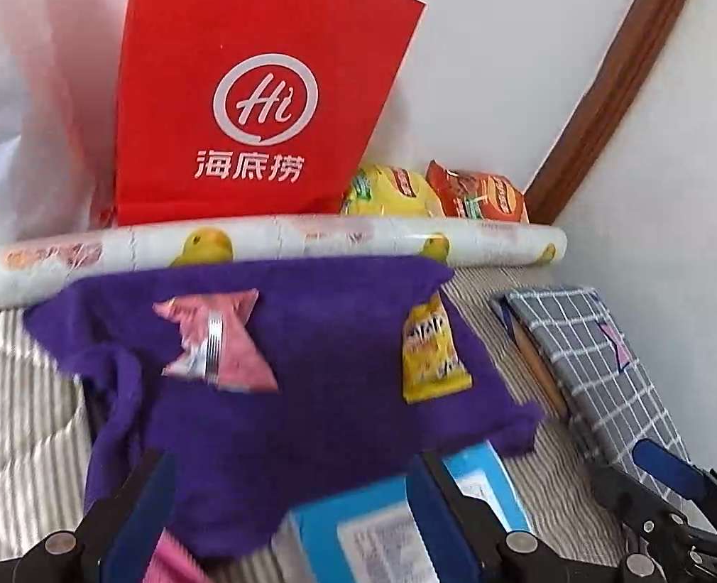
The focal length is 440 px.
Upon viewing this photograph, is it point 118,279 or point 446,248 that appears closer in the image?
point 118,279

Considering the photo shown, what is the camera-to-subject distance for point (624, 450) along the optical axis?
38.9 cm

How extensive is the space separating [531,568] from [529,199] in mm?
806

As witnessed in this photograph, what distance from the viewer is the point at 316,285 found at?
15.50 inches

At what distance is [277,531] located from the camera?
0.22m

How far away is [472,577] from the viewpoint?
0.07 meters

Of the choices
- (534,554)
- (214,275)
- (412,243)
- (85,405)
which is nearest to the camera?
(534,554)

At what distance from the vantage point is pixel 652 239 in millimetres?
606

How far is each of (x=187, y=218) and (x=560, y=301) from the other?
1.500ft

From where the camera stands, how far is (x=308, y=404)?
0.32m

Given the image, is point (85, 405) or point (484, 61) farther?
point (484, 61)

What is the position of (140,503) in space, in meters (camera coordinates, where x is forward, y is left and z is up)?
(0.078, 0.047, -0.046)

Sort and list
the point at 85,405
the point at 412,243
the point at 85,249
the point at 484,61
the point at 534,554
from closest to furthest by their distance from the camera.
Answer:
1. the point at 534,554
2. the point at 85,405
3. the point at 85,249
4. the point at 412,243
5. the point at 484,61

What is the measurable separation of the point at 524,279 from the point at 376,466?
403 millimetres

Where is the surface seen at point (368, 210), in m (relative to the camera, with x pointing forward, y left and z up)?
(0.491, -0.013, 0.092)

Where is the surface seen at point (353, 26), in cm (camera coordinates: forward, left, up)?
(30.1, -0.4, 21.1)

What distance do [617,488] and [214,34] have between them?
1.174ft

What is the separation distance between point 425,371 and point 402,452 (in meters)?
0.07

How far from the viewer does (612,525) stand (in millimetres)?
351

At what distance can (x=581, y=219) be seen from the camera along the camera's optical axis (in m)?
0.72

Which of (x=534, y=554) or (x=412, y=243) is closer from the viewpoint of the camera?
(x=534, y=554)

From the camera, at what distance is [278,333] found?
1.165ft

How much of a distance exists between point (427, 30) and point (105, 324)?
0.47m
